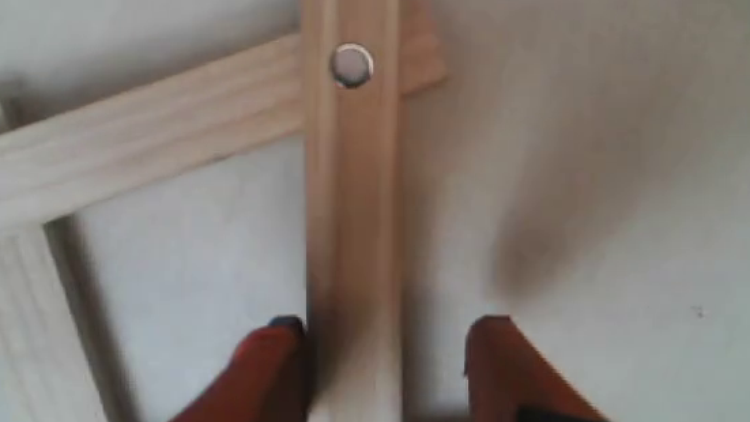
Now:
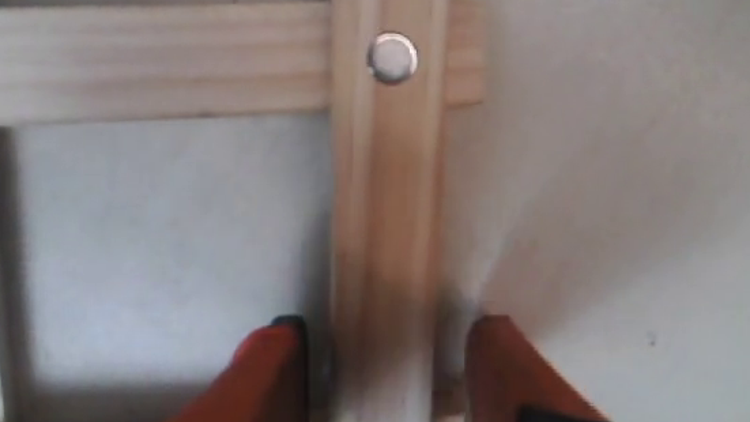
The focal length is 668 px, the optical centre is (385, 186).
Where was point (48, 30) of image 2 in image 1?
[82, 128]
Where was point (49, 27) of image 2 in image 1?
[83, 126]
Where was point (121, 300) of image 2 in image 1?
[200, 345]
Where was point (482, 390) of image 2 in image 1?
on the gripper
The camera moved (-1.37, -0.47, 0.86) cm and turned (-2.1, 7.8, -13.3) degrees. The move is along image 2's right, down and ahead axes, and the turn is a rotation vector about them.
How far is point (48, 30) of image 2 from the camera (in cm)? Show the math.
Match in image 1: (82, 128)
Lens distortion: small
Without the rotation = (82, 128) rotated by (2.1, -7.8, 13.3) degrees = (-10, 13)
Parallax in x = -10 - 48 = -58 px
Pixels from centre = -10 - 385 = -395 px
Depth = (focal length * move right - pixels from centre * move ahead) / parallax = (668 * (-1.37) - (-395) * 0.86) / (-58) = (-915.16 - (-339.7)) / (-58) = -575.46 / (-58) = 9.9 cm
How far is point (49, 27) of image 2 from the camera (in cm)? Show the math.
Match in image 1: (83, 126)
Lens distortion: small
Without the rotation = (83, 126) rotated by (2.1, -7.8, 13.3) degrees = (-9, 11)
Parallax in x = -9 - 49 = -58 px
Pixels from centre = -9 - 385 = -394 px
Depth = (focal length * move right - pixels from centre * move ahead) / parallax = (668 * (-1.37) - (-394) * 0.86) / (-58) = (-915.16 - (-338.84)) / (-58) = -576.32 / (-58) = 9.9 cm
